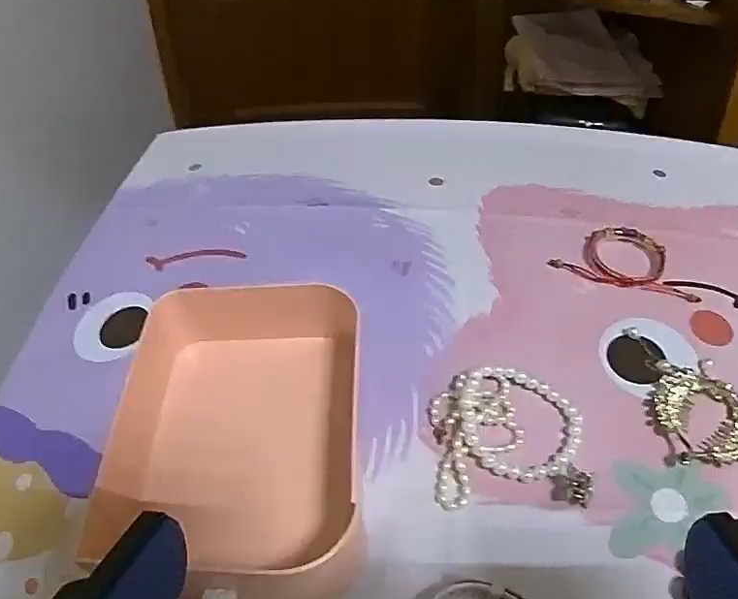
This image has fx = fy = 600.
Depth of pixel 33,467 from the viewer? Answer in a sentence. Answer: It's roughly 31.9 cm from the lens.
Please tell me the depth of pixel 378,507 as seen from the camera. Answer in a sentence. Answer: The camera is 29.2 cm from pixel 378,507.
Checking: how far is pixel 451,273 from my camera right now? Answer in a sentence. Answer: I'd estimate 41.5 cm.
